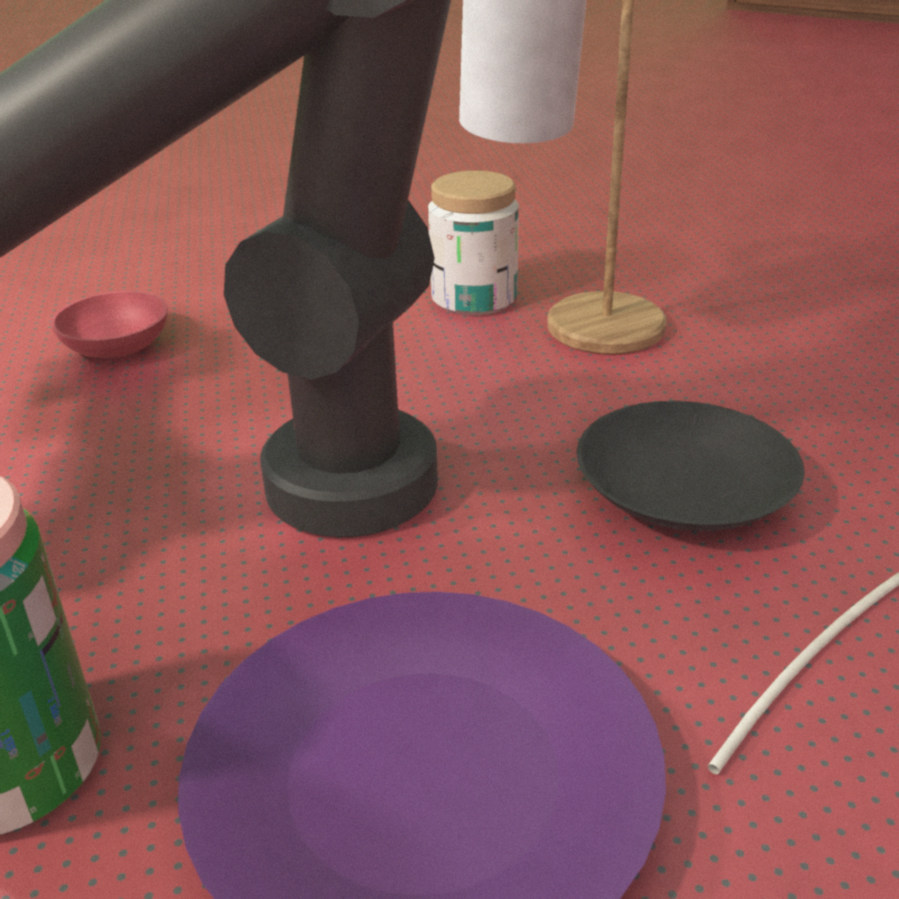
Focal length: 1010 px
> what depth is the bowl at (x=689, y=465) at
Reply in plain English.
The range from the camera to the bowl at (x=689, y=465) is 68.7 cm.
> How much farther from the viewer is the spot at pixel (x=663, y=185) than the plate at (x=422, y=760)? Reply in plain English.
The difference in camera distance, the spot at pixel (x=663, y=185) minus the plate at (x=422, y=760), is 69.4 cm.
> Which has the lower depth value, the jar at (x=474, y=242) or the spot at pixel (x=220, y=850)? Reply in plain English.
Measured from the camera, the closer of the jar at (x=474, y=242) and the spot at pixel (x=220, y=850) is the spot at pixel (x=220, y=850).
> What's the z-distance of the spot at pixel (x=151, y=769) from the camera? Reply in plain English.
The distance between the camera and the spot at pixel (x=151, y=769) comes out to 48.8 cm.
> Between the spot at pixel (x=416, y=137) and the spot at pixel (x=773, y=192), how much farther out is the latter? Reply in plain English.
Along the optical axis, the spot at pixel (x=773, y=192) is offset behind the spot at pixel (x=416, y=137) by 61.8 cm.
